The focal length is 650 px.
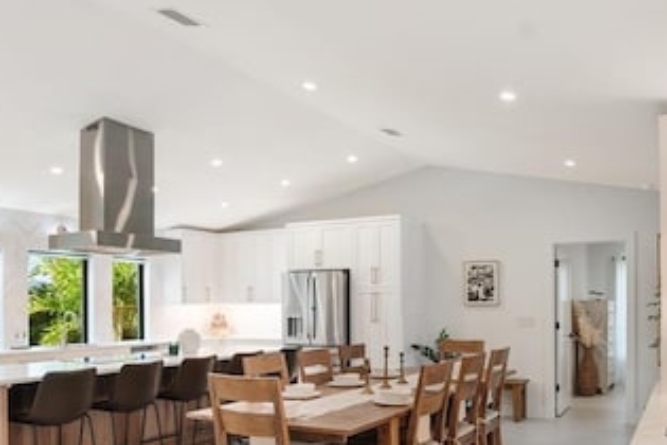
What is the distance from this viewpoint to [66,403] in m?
4.16

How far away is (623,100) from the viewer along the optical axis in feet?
12.6

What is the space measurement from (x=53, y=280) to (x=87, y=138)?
2.93 metres

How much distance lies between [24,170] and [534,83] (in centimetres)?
477

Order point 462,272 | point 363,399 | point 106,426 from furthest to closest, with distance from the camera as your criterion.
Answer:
point 462,272 > point 106,426 > point 363,399

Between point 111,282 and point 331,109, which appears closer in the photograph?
point 331,109

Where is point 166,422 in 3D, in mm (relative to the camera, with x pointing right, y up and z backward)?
(-1436, -1736, -5527)

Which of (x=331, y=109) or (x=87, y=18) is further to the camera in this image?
(x=331, y=109)

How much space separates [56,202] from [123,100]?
8.27ft

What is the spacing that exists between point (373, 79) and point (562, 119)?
133cm

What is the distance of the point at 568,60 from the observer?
10.9ft

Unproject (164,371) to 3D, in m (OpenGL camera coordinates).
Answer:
(-1.45, -1.30, -5.57)

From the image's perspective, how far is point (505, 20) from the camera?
9.66 ft

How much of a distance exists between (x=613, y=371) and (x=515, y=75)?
829cm

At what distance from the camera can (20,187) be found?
6761 millimetres

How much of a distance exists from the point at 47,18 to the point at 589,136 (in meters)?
3.74

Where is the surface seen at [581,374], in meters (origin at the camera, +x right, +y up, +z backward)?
(3.69, -2.25, -9.22)

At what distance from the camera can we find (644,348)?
6.95m

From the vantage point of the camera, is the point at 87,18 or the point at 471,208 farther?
the point at 471,208

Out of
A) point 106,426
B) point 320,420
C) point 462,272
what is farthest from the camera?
point 462,272

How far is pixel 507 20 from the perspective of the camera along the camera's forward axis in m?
2.94

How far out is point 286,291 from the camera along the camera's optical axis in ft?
27.2

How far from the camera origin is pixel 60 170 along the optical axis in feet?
21.4
